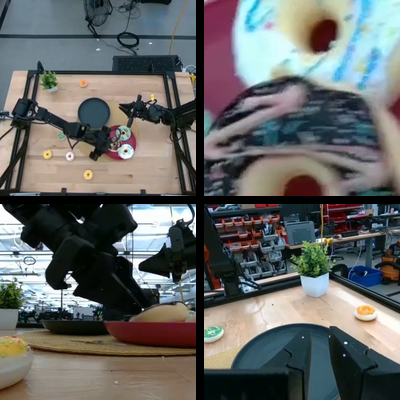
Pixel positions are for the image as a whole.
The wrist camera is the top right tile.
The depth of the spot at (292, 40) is 15.6cm.
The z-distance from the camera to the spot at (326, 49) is 15.9cm.
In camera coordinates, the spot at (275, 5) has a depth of 15.9cm.
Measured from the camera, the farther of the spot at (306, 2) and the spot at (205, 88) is the spot at (205, 88).
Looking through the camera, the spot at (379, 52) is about 13.5cm away.
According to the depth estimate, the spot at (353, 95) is 11.8cm from the camera.
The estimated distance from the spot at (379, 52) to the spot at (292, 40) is 3.8cm.
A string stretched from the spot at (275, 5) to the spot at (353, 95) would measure 6.1cm.
